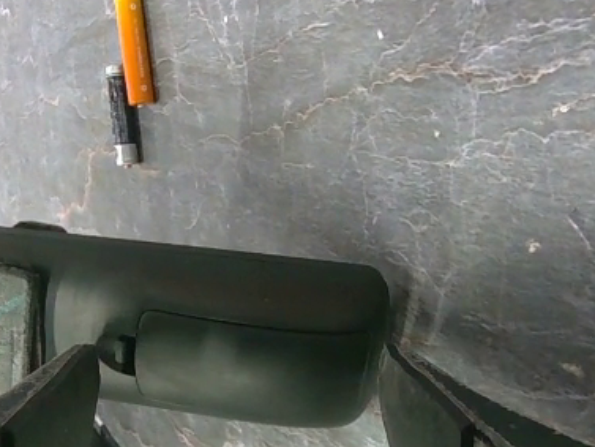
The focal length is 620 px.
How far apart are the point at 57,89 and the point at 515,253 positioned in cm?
28.5

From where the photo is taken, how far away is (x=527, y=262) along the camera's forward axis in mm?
132

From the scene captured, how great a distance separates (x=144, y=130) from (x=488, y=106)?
16.6 centimetres

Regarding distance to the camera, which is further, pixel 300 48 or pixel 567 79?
pixel 300 48

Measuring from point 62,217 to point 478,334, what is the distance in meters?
0.293

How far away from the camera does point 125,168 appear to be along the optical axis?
0.285 meters

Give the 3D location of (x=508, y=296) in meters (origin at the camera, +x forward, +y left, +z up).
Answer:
(0.136, -0.045, -0.016)

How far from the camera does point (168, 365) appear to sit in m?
0.142

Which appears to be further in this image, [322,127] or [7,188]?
[7,188]

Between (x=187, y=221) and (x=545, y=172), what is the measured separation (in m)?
0.150

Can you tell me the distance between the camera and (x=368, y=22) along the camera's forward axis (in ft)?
0.519

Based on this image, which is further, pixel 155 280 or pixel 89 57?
pixel 89 57

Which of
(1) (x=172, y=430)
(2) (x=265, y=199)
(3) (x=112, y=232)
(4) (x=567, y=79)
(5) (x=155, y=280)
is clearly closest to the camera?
(4) (x=567, y=79)

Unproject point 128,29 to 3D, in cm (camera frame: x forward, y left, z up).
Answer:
(24.3, 6.6, 7.5)

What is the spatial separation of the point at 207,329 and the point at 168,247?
0.086 ft

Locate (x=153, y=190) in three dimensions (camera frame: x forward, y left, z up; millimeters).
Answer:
(264, 62, 14)

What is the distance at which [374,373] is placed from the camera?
0.498 feet

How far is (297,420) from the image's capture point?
14.8 cm

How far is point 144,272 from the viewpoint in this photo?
14.8cm

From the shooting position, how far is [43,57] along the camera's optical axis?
0.351m

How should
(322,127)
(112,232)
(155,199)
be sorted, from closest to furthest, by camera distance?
(322,127) → (155,199) → (112,232)

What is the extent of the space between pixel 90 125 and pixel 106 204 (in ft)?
0.133

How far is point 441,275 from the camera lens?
150 millimetres
